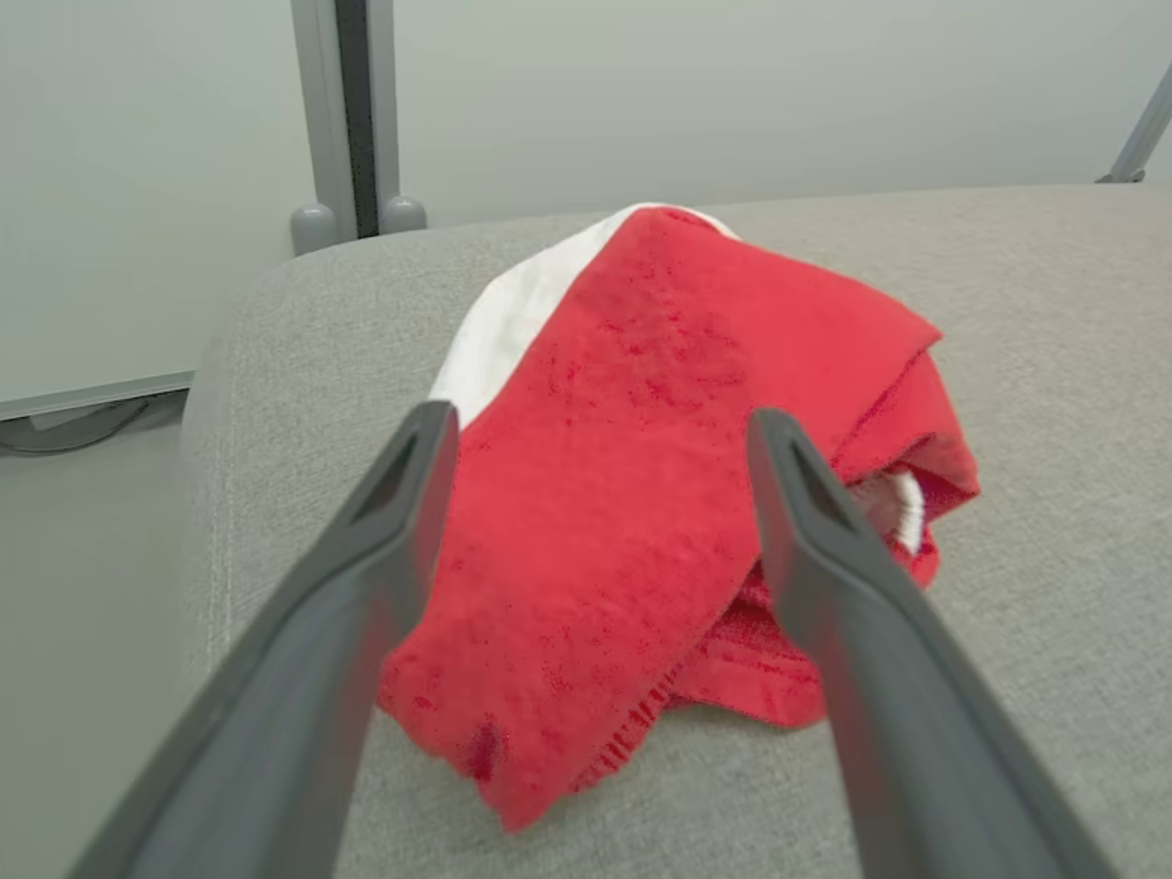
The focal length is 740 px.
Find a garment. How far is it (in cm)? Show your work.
Position in the image: (656, 330)
Endpoints: (503, 824), (795, 261)
Apparent size = √((795 − 503)² + (824 − 261)²) = 634 px
Physical size ≈ 14.7 cm
Depth = focal length × physical size ÷ apparent size = 740 × 14.7 ÷ 634 = 17.2 cm
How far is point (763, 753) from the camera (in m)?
0.193
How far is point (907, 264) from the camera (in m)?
0.416
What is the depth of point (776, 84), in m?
0.760
